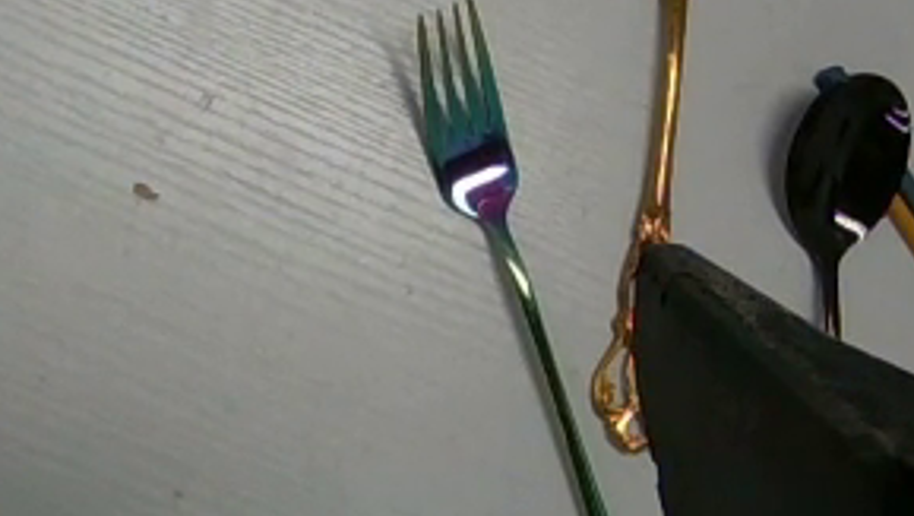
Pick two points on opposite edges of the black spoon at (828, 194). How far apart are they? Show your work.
Physical size ≈ 2.9 cm
Edges: (786, 178), (884, 216)
Apparent size = √((884 − 786)² + (216 − 178)²) = 105 px
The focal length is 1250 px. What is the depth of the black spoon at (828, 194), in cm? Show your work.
Distance = focal length × physical size / apparent size = 1250 × 2.9 / 105 = 34.5 cm
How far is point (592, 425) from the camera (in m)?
0.349
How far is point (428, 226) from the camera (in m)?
0.345
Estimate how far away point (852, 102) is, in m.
0.354
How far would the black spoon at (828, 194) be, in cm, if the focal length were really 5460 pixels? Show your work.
Distance = focal length × physical size / apparent size = 5460 × 2.9 / 105 = 150.8 cm
